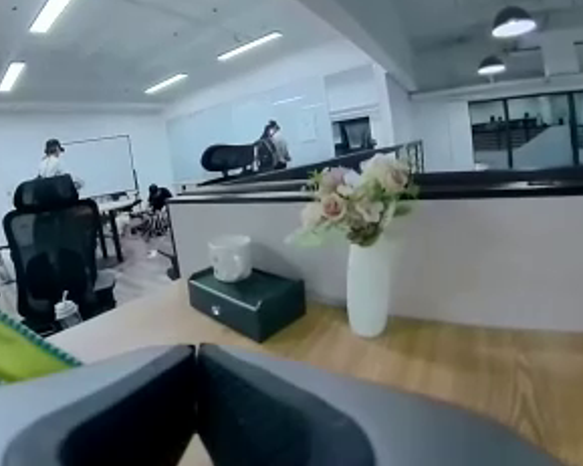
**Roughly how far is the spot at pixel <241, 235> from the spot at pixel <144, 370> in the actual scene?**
~685 mm

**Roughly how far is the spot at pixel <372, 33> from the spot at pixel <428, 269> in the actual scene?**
~3196 mm

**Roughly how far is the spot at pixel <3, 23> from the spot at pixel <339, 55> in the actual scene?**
~5250 mm

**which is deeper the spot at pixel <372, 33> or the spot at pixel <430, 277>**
the spot at pixel <372, 33>

